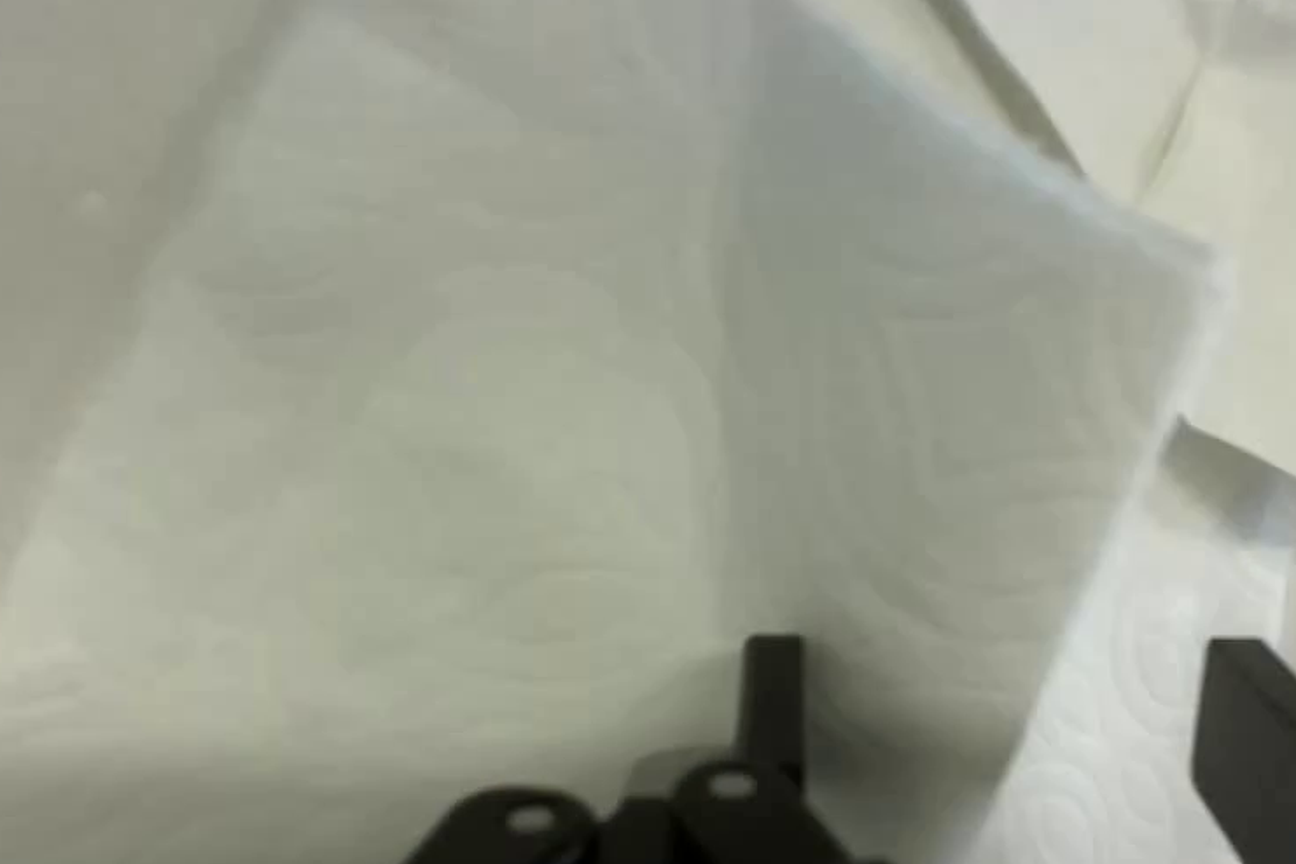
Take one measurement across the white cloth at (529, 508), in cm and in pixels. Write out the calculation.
Actual size: about 21.4 cm
Edge pixels: (39, 508), (1261, 508)
Size in pixels = 1261 - 39 = 1222 px
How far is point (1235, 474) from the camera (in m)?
0.25
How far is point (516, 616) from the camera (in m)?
0.18
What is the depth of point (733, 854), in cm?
10.9
